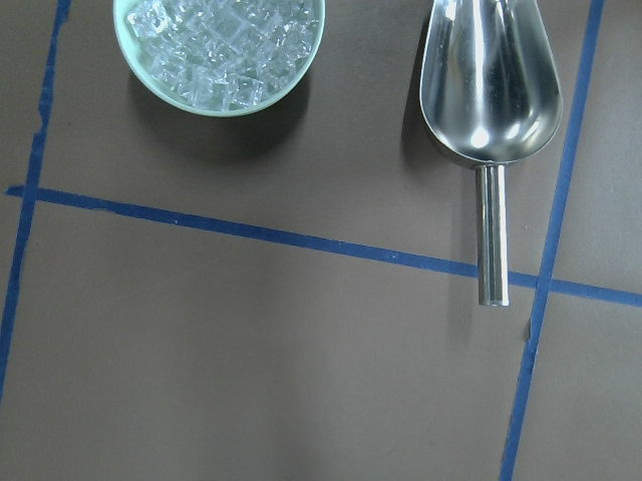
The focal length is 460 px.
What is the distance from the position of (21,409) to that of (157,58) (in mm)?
285

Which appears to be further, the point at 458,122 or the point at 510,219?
the point at 510,219

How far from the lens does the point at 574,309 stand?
14.26 inches

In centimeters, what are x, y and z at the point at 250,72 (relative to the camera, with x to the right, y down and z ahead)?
(-4.8, -11.2, 31.2)

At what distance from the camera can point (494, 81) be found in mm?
334

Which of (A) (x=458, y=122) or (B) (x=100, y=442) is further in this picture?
(B) (x=100, y=442)

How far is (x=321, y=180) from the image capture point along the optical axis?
356 mm

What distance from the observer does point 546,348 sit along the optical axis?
36.3cm

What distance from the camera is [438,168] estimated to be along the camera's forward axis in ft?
1.17

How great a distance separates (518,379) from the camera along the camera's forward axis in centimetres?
36.3

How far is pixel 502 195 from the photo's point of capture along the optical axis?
312 millimetres

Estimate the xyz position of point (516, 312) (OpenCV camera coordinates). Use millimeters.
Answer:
(151, 57, 362)

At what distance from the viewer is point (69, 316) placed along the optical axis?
0.36 m

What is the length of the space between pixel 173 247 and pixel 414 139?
203 mm

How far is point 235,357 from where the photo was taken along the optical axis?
359mm

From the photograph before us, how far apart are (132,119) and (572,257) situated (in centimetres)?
35.5

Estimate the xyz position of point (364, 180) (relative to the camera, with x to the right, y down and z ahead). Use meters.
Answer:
(0.033, -0.045, 0.357)

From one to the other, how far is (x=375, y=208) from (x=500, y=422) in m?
0.19

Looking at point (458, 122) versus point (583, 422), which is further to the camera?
point (583, 422)

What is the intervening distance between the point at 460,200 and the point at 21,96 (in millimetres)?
345

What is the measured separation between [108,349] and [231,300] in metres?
0.10
